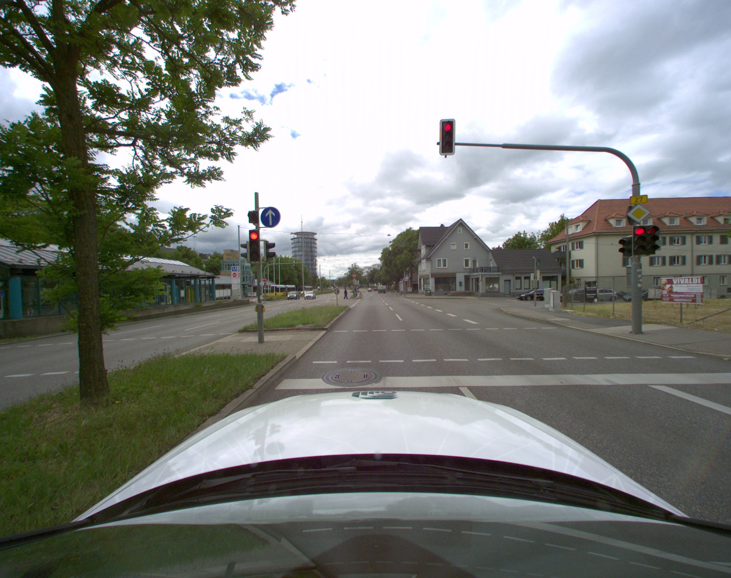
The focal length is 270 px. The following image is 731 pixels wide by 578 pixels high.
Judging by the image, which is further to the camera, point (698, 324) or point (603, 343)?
point (698, 324)

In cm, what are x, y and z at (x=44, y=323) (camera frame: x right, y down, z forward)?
(-1462, 159, 1226)

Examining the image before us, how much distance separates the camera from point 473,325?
11101 mm

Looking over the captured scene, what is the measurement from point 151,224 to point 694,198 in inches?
2711

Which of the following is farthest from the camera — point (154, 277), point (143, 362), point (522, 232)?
point (522, 232)

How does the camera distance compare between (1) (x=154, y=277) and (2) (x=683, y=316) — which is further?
(2) (x=683, y=316)

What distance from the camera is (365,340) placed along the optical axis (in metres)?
8.09

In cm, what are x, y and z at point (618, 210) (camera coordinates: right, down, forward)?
(3803, -1168, 4203)

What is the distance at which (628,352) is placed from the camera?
20.5ft

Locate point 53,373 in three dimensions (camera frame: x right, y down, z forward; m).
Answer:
(-6.39, 1.71, 5.51)

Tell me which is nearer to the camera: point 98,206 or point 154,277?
point 98,206

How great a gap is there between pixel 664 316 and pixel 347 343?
1247 centimetres

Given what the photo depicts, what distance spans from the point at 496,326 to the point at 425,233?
3925cm

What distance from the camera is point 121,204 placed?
318cm

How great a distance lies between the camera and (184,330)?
1171 cm

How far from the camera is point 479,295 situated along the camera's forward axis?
121 ft

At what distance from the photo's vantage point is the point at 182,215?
3623mm

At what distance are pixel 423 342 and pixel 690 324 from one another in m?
8.86

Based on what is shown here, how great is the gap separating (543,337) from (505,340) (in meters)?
1.24

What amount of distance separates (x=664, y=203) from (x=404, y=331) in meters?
58.0

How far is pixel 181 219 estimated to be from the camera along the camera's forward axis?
3.55 m

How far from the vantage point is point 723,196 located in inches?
1726

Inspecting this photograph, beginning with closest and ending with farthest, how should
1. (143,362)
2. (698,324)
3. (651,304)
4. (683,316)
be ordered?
(143,362), (698,324), (683,316), (651,304)
